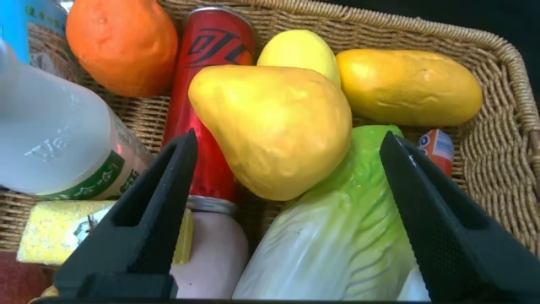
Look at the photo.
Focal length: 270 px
| measured depth of the pear at (274, 127) | 13 centimetres |
| the spot at (115, 71) depth (from camera) | 18 centimetres |
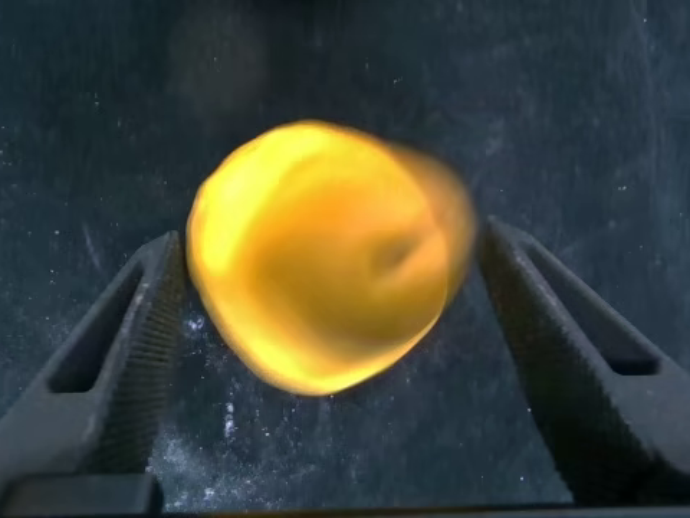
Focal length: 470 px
| measured depth of the spot at (546, 491) | 24 centimetres |
| the spot at (62, 64) depth (from camera) | 12 centimetres |
